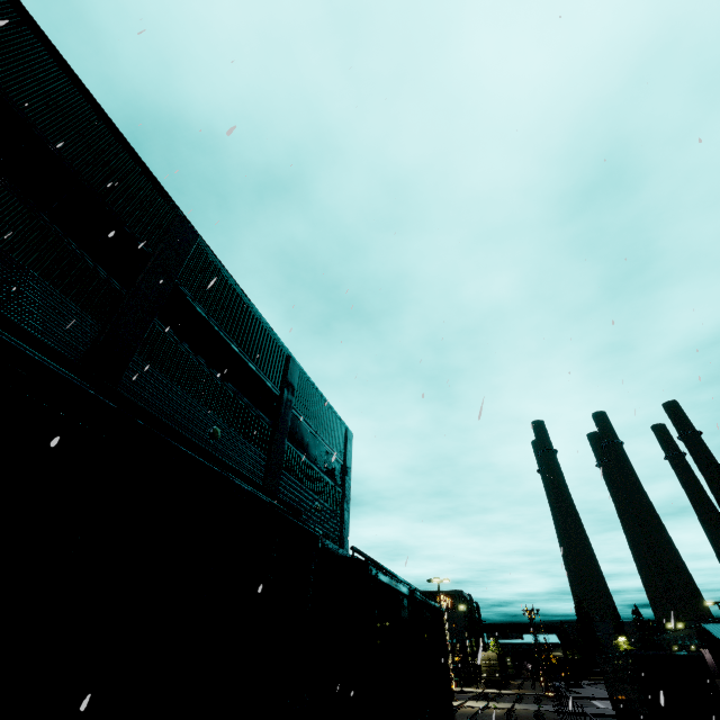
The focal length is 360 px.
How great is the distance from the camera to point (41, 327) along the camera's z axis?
25.7ft

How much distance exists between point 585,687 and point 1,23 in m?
91.6

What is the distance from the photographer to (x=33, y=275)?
25.9 ft

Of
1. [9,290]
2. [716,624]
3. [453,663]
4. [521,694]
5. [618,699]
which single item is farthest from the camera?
[453,663]

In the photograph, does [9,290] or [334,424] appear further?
[334,424]

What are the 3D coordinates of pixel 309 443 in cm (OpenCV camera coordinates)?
(-266, 445, 1912)

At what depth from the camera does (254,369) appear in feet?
50.4

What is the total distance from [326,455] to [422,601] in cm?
950

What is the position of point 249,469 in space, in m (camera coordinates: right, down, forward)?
(-4.19, 4.15, 13.62)

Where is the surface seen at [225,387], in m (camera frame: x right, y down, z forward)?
(-4.97, 1.02, 13.30)

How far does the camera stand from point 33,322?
25.3ft

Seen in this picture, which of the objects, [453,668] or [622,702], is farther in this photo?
[453,668]

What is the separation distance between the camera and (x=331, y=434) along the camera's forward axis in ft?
71.5

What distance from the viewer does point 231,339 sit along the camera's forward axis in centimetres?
1422

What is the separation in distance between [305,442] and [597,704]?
47.7 metres

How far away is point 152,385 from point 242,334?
5.19 m

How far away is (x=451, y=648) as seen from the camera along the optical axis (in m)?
71.1

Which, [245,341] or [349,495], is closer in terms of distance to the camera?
[245,341]

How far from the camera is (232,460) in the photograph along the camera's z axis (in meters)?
12.8

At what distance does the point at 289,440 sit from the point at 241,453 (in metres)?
3.73

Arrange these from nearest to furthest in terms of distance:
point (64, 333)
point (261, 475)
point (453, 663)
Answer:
point (64, 333) → point (261, 475) → point (453, 663)

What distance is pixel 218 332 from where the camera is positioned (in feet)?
44.7

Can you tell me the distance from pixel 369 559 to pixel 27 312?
1031cm
